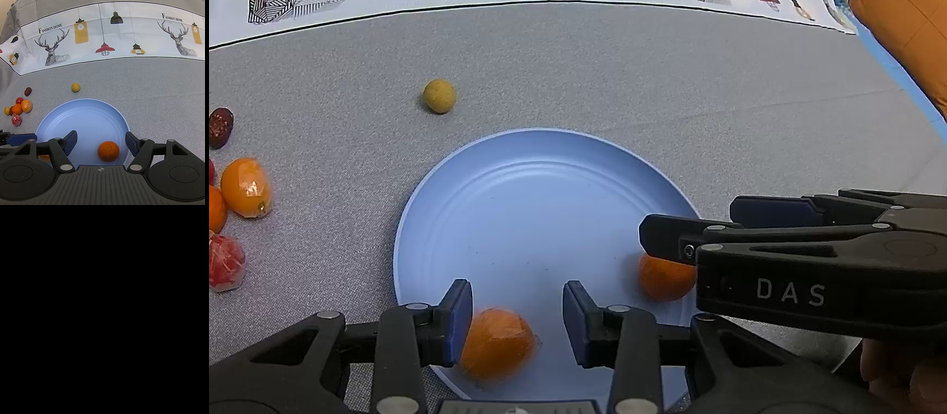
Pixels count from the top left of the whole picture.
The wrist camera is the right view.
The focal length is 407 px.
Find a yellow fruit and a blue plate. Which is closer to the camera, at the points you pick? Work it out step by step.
Yellow fruit: pixel (438, 96), depth ≈ 30.7 cm
Blue plate: pixel (531, 199), depth ≈ 27.2 cm
Depths: 27.2 < 30.7
Answer: blue plate
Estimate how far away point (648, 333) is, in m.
0.089
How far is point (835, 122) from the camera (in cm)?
44.9
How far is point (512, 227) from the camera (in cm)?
25.8
